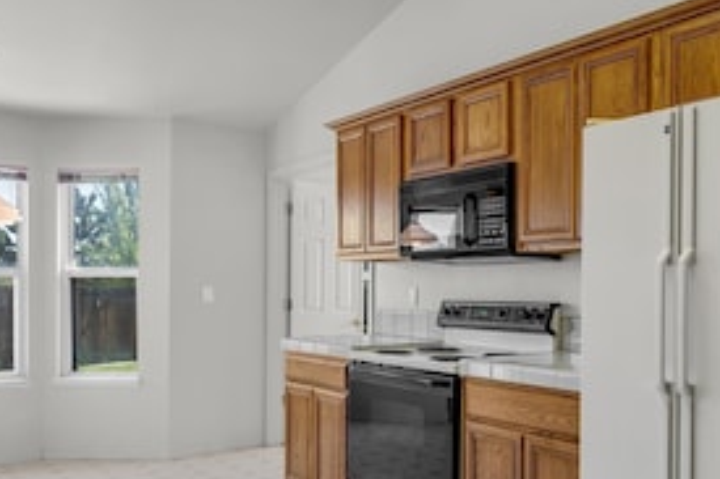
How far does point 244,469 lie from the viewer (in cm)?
496

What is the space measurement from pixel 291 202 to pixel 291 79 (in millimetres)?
1063

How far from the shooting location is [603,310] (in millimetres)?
2088

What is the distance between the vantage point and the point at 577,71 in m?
2.91

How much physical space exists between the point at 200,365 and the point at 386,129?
2.47m

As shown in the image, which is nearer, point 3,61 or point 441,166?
point 441,166

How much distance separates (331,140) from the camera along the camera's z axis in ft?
16.4

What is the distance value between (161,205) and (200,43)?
144 centimetres

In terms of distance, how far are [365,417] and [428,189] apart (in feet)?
3.80

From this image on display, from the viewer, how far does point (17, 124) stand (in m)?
5.52

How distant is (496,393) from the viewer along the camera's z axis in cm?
271

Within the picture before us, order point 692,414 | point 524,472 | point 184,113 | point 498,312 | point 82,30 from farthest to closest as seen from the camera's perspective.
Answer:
point 184,113, point 82,30, point 498,312, point 524,472, point 692,414

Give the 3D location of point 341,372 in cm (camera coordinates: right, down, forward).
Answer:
(-7, 69, 371)

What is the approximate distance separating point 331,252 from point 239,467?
5.29ft

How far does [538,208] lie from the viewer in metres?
3.04

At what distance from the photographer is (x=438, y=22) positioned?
13.1 ft

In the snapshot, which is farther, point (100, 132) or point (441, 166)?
point (100, 132)

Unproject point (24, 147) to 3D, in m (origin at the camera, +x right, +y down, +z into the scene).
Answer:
(-2.34, -0.63, 5.55)

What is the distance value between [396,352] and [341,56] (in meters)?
2.20

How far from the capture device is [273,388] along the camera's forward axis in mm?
5758

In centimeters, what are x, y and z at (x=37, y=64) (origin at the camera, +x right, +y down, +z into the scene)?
(-184, -100, 457)

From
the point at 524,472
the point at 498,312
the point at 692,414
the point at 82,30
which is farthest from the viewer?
the point at 82,30

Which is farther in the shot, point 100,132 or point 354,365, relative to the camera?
point 100,132
